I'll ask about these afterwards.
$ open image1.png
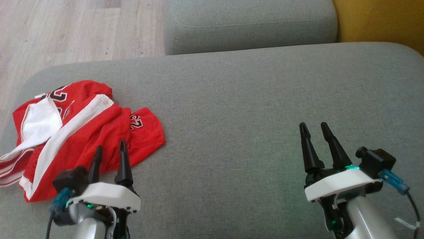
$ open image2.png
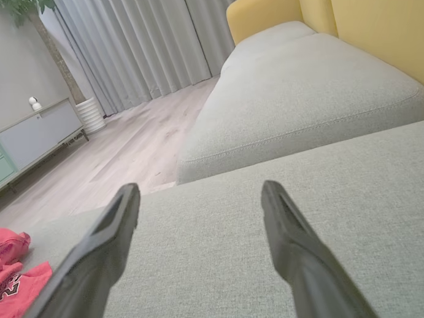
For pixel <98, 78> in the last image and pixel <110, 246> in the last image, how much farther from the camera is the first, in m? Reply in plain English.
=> By about 3.94 m.
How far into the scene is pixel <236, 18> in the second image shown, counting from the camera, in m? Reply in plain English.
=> Roughly 2.72 m.
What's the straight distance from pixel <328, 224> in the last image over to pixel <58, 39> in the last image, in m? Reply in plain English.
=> 4.21 m or so.
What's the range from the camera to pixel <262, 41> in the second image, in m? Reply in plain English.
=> It's about 1.96 m away.
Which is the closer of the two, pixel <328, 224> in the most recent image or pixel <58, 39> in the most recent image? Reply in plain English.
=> Pixel <328, 224> in the most recent image sits closer.
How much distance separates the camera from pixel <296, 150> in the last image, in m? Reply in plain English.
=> Around 0.62 m.
